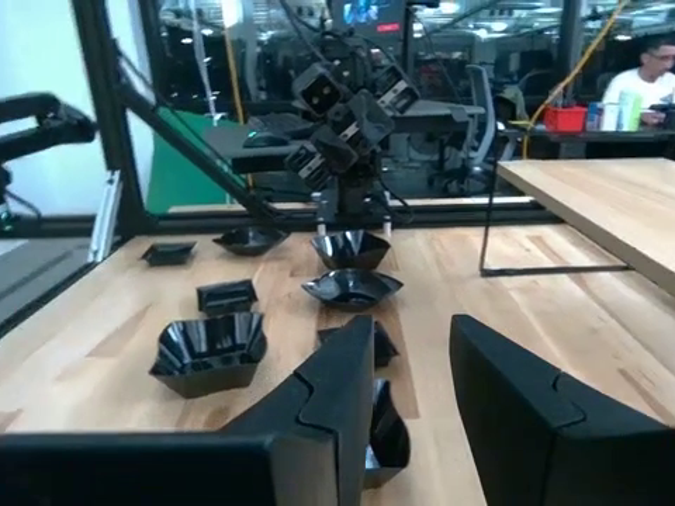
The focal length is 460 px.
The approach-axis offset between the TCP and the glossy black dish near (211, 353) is 248 millimetres.
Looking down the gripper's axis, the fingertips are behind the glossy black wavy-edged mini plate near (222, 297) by 359 millimetres.
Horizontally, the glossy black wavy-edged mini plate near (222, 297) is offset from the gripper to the left.
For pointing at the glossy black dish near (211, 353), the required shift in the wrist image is down.
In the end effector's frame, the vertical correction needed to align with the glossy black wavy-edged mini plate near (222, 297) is 168 millimetres down.
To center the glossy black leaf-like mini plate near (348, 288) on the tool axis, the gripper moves 41 millimetres to the left and 158 millimetres down.
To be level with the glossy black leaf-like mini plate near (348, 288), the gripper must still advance 362 millimetres.
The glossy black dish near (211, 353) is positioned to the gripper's left.
